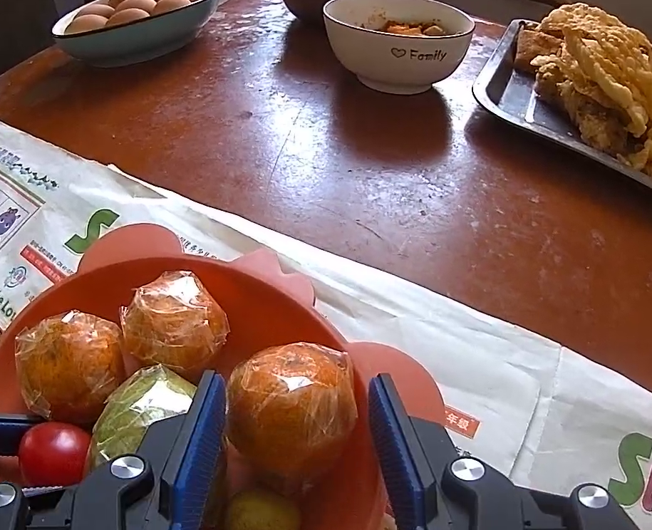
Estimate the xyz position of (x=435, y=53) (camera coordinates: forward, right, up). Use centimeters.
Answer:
(26.4, 7.5, 14.2)

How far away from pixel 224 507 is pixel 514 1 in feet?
3.83

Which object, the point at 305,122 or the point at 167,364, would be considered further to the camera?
the point at 305,122

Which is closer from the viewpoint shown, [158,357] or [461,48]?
[158,357]

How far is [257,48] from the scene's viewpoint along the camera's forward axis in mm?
376

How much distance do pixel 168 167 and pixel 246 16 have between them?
0.30 meters

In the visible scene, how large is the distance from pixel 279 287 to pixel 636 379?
16.9 centimetres

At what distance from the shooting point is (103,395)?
13.3cm

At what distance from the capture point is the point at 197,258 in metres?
0.17

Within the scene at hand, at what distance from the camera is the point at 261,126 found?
0.28 metres

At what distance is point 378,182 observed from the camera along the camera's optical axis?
24.4 cm

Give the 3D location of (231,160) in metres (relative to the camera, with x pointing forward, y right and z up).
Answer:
(0.258, -0.057, 0.064)

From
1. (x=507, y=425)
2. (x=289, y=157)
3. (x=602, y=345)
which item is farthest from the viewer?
(x=289, y=157)

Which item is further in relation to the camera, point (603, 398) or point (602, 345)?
point (602, 345)

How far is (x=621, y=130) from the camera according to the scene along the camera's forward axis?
0.847 ft

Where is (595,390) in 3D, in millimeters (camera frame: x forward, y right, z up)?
(155, 115, -52)

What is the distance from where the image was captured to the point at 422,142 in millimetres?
271

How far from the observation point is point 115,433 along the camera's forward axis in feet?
0.36

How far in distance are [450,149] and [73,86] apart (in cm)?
34.8

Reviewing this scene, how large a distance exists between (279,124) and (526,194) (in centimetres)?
16.5

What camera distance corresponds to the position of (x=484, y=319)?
0.600ft

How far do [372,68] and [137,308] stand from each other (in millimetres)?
234

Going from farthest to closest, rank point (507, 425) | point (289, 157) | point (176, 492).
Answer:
point (289, 157) > point (507, 425) > point (176, 492)
